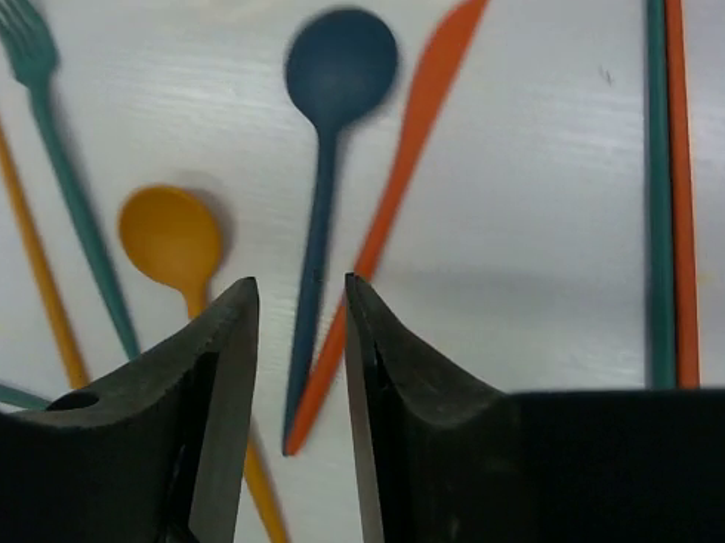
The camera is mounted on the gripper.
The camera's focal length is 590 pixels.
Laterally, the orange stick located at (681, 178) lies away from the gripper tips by 123 mm right.
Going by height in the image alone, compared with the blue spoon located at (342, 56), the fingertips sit lower.
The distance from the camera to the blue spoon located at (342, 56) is 210 mm.
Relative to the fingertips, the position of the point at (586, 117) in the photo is higher.
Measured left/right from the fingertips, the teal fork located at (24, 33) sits 120 mm left.
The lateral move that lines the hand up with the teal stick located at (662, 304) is 120 mm right.
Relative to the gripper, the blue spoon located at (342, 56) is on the right.
